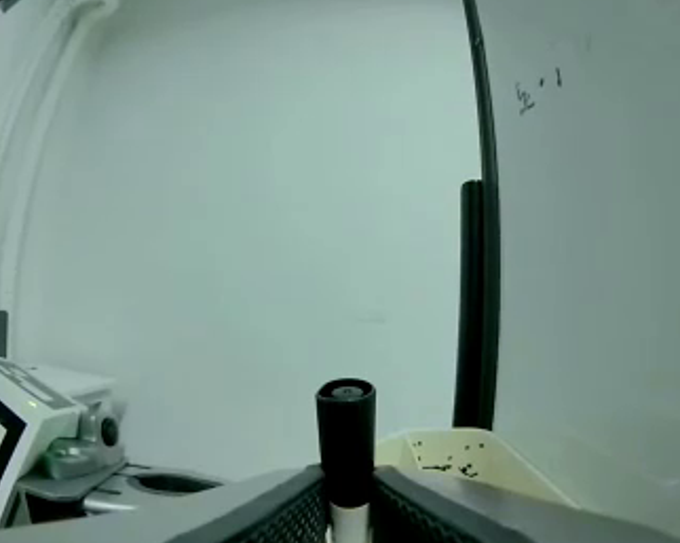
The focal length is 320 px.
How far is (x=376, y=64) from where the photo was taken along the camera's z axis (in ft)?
4.57

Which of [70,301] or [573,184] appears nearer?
[573,184]

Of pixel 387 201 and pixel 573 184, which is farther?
pixel 387 201

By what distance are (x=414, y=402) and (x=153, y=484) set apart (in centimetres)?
120.8

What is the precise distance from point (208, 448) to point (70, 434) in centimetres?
137.5

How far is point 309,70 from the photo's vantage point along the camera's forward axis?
55.49 inches

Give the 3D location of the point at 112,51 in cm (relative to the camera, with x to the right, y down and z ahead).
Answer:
(-137.7, -137.7, 154.4)

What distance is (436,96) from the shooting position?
53.13 inches

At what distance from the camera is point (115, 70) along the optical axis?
151.8cm

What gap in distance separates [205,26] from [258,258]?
1401 mm

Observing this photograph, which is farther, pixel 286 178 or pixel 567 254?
pixel 286 178

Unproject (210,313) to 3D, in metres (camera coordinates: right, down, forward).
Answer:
(-0.552, 0.174, 1.296)

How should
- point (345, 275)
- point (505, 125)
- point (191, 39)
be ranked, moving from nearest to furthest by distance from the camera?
point (505, 125) < point (345, 275) < point (191, 39)

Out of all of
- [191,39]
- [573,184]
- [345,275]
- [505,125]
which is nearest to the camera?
[573,184]

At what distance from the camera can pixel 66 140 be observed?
148.3cm

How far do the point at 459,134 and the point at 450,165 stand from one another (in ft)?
0.54

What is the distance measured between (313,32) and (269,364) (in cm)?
160.9

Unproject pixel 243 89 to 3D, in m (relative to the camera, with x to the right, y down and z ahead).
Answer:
(-0.458, -0.879, 1.421)

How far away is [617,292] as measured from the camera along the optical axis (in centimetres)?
9.0

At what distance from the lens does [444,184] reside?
129.5cm

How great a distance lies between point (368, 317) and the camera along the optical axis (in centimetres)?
125.1

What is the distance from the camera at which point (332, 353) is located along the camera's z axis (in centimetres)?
124.4

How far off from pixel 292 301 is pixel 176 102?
1.18 m
